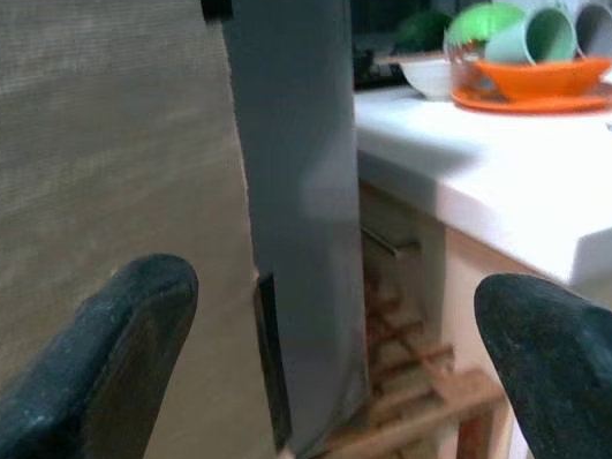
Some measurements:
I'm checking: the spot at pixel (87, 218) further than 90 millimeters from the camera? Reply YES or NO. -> YES.
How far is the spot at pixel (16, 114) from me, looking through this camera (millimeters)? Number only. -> 149
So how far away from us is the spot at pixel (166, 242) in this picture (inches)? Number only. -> 7.8
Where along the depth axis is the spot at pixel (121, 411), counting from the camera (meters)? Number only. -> 0.066
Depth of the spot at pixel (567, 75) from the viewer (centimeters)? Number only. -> 56.3
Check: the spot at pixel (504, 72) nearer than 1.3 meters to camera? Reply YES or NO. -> YES.
